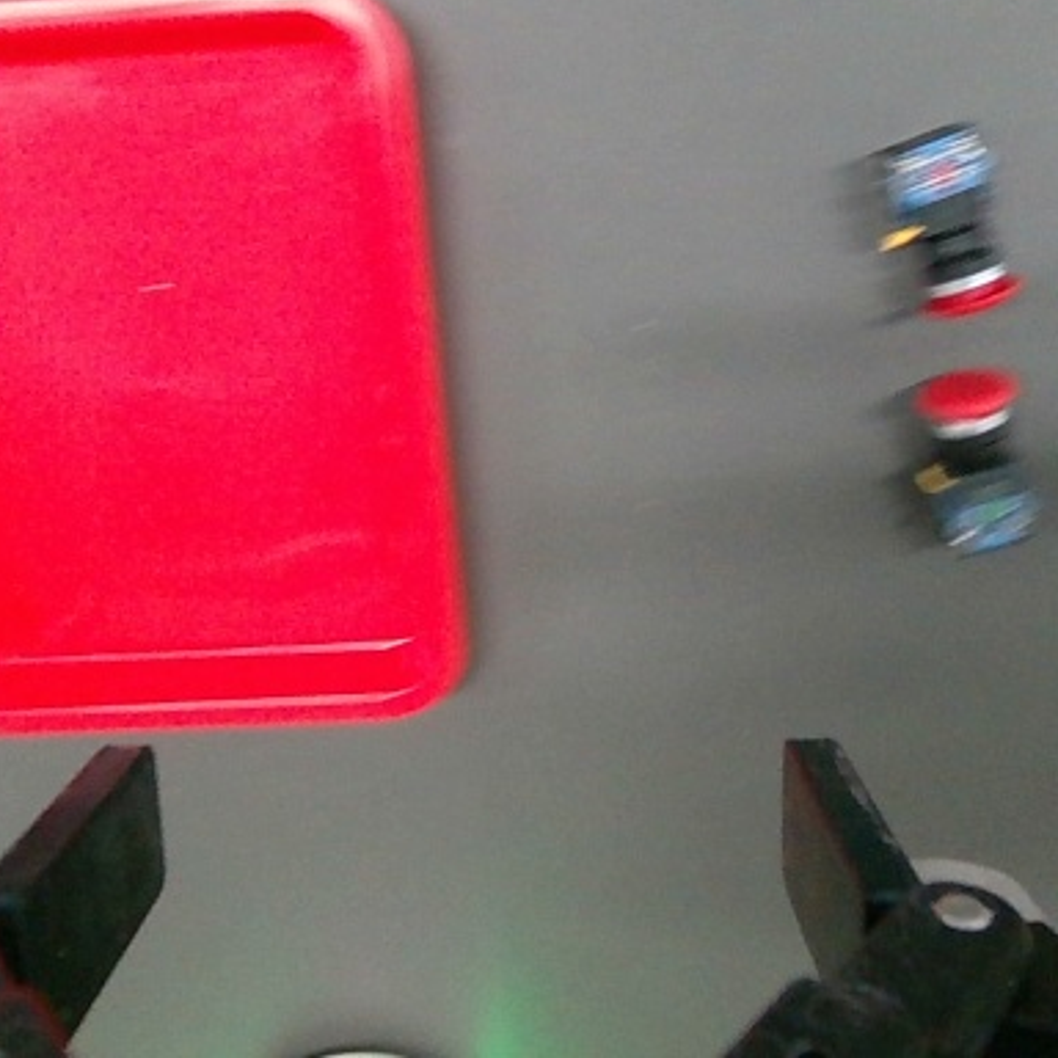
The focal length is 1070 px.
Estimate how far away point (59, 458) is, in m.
0.501
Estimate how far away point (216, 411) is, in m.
0.493
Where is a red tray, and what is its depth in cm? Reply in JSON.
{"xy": [103, 232], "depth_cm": 46.7}
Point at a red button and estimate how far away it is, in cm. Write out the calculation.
Position in the image: (965, 395)
Edge pixels: (915, 402), (1017, 389)
Size in pixels = √((1017 − 915)² + (402 − 389)²) = 103 px
Physical size ≈ 4.3 cm
Distance = focal length × physical size ÷ size in pixels = 1070 × 4.3 ÷ 103 = 44.7 cm
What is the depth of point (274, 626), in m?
0.529
